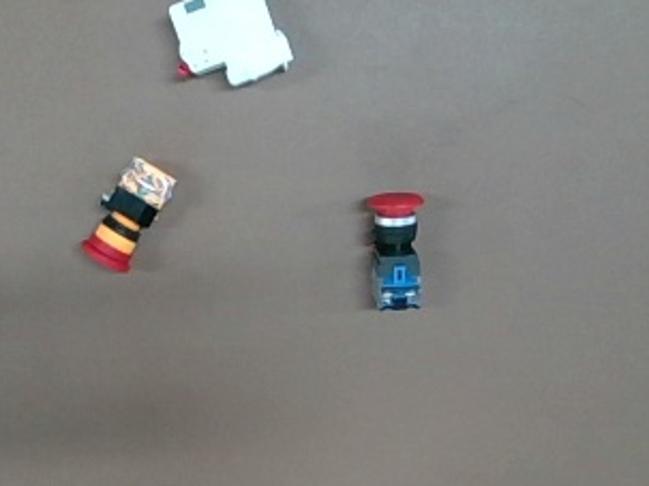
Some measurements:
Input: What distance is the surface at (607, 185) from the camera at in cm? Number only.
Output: 61.3
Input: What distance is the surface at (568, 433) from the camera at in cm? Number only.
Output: 63.9
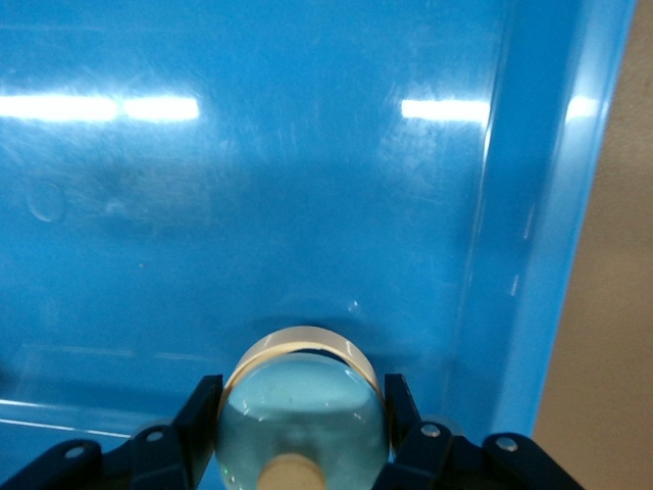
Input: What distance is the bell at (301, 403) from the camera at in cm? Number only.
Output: 11.9
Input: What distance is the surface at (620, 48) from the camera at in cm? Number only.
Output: 11.1
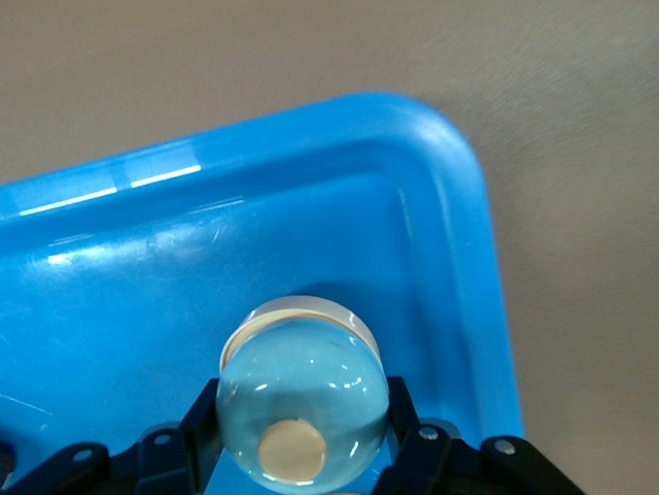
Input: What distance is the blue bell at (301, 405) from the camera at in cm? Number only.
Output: 12.1
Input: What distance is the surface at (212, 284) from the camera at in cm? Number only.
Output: 16.9
